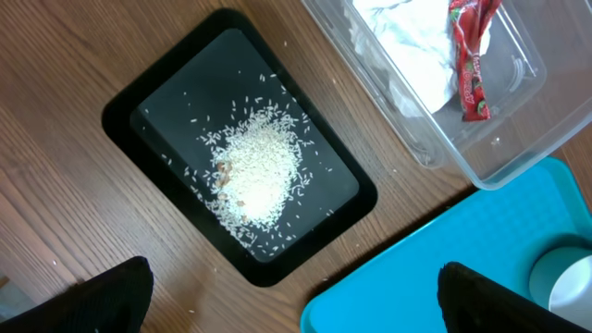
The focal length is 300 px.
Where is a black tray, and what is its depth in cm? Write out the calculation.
Location: (204, 78)
Edge pixels: (162, 58), (320, 248)
Size in the image = sqrt((320 - 162)^2 + (248 - 58)^2) = 247 px
Physical size ≈ 29.5 cm
Depth = focal length * physical size / size in the image = 300 * 29.5 / 247 = 35.8 cm
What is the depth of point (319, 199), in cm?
38.2
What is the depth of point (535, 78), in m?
0.366
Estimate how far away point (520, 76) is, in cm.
36.7
